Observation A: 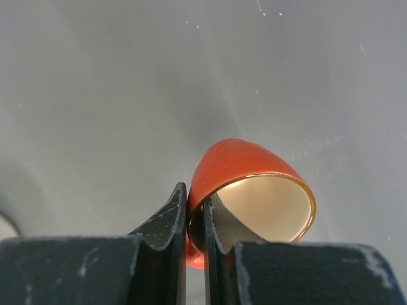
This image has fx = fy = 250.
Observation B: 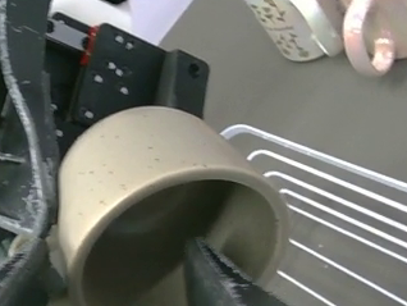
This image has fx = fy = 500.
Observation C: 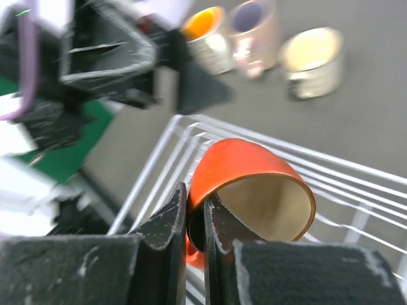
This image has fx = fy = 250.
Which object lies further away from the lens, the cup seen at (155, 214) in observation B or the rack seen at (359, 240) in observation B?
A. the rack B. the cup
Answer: A.
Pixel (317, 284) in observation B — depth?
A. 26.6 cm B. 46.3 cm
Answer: B.
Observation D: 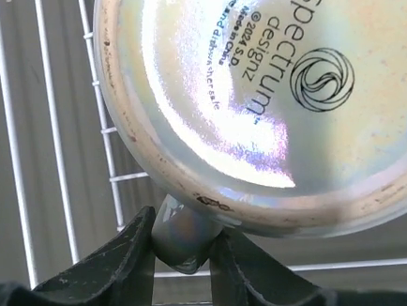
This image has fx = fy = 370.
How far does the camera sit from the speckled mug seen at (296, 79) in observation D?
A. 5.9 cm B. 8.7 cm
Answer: B.
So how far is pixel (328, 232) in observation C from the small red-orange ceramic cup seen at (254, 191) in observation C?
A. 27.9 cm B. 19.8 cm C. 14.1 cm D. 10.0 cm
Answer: A.
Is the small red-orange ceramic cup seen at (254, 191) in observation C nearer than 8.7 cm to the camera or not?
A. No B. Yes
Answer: A.
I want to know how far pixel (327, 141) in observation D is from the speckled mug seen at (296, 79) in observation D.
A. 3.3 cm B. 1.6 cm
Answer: B.
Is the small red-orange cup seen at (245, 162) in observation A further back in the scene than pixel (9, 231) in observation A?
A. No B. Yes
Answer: A.
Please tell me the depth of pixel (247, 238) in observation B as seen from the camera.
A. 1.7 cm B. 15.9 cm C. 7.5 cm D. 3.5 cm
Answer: B.
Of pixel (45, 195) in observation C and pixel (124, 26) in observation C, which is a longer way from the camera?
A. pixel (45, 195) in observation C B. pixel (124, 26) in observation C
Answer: A.
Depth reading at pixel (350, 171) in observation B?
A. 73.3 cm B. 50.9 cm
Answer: B.
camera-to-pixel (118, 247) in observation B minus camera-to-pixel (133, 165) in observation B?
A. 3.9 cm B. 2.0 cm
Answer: A.
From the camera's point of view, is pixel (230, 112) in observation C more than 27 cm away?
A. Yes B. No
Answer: A.
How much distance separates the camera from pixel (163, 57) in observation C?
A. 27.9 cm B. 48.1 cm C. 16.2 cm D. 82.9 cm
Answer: A.
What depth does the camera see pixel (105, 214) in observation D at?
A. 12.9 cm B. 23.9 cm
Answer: B.
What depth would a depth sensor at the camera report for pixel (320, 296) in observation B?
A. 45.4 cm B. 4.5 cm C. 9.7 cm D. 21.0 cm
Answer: A.
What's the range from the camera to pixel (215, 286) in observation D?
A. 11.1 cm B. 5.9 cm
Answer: A.
